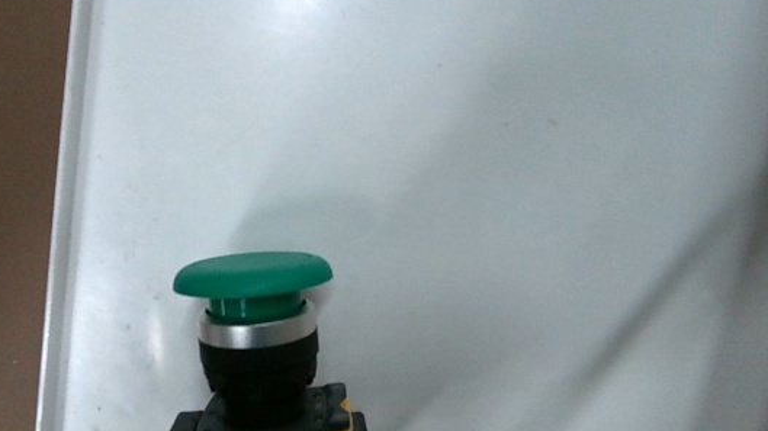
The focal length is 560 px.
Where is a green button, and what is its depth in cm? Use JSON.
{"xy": [250, 288], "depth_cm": 13.3}
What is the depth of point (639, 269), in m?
0.213
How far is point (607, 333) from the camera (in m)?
0.216
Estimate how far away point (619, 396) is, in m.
0.220
